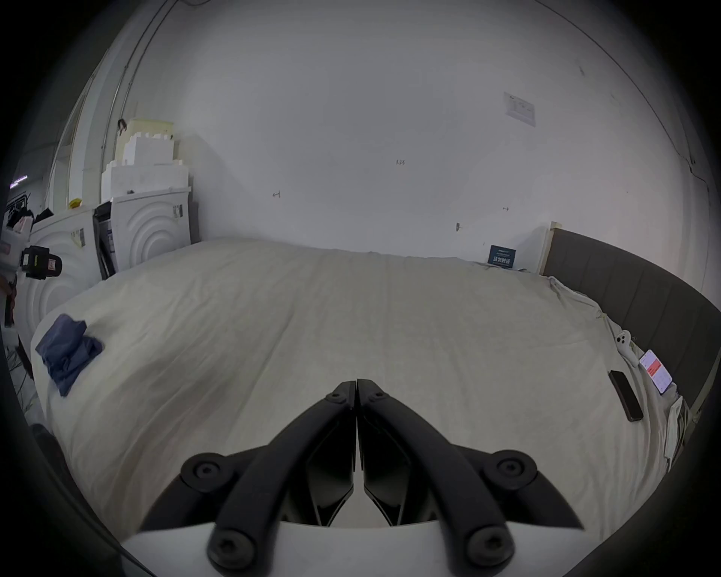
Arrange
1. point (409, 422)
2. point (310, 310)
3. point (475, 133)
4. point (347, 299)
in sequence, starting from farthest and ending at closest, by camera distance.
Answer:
point (475, 133)
point (347, 299)
point (310, 310)
point (409, 422)

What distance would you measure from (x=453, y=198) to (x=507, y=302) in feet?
2.085

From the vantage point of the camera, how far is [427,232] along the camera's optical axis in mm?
1040

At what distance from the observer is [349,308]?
47.5 centimetres

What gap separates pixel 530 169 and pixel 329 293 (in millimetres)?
1266

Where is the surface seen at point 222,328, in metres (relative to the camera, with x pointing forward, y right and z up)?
(0.349, -0.264, -0.076)

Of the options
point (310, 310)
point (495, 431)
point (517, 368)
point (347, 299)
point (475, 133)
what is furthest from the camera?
point (475, 133)

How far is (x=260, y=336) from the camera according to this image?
13.65 inches

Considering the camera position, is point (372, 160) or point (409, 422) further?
point (372, 160)

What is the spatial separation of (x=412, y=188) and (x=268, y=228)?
31.62 inches

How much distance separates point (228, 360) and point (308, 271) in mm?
429

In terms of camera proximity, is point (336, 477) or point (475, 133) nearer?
point (336, 477)

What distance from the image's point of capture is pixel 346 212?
1041 mm

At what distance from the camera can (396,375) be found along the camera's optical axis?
0.303m

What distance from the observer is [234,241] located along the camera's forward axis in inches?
39.32

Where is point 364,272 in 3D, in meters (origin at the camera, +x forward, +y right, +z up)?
(0.709, 0.011, 0.057)

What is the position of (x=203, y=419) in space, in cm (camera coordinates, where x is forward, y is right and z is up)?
(18.4, -19.4, -16.1)

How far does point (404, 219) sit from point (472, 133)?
61.0 centimetres

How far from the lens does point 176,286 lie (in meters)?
0.472

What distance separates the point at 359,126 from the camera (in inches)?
34.01

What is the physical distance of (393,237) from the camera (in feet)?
3.501

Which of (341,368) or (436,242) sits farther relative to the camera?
(436,242)

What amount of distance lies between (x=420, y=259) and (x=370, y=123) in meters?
0.726
